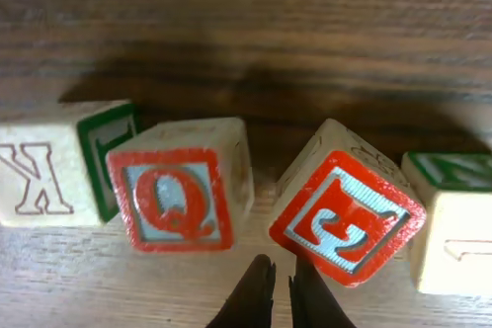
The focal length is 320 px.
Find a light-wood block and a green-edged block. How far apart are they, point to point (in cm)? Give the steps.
Light-wood block: pixel (479, 245), depth: about 7.8 cm
Green-edged block: pixel (457, 171), depth: about 8.6 cm
Offset across the image: about 1.8 cm
Depth offset = 8.6 - 7.8 = 0.8 cm
Distance = sqrt(offset across the image^2 + depth offset^2) = sqrt(1.8^2 + 0.8^2) = 2.0 cm
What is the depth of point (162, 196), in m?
0.081
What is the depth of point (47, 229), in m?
0.128
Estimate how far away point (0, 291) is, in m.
0.141
